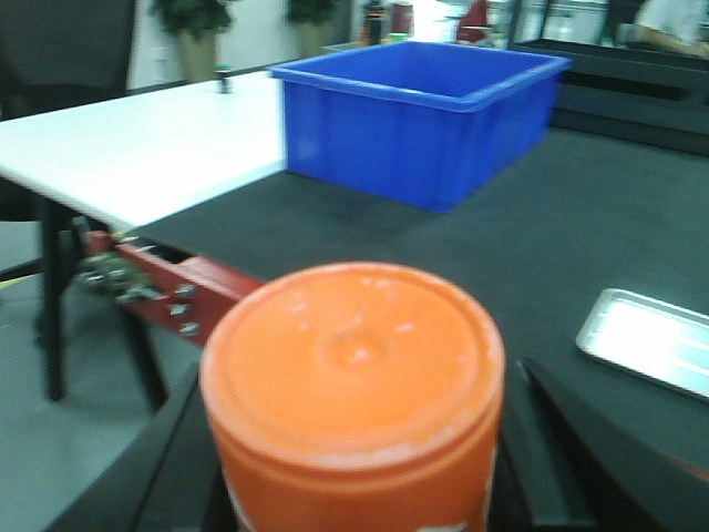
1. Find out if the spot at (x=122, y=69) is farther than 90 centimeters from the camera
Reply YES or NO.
YES.
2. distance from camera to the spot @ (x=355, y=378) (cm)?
I'd estimate 7.8 centimeters.
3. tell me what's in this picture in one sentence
an orange-topped cylindrical object is close to the camera in a gripper, with a blue bin and a silver tray on a dark surface and a white table behind.
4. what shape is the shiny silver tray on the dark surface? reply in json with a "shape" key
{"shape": "rectangular"}
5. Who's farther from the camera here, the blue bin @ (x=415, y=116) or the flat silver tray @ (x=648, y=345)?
The blue bin is farther.
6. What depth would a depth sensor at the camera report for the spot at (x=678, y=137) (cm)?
Estimated at 111.4 centimeters.
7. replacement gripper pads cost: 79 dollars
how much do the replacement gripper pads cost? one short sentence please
the replacement gripper pads cost 79 dollars.
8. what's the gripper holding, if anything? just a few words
an orange-topped cylindrical object
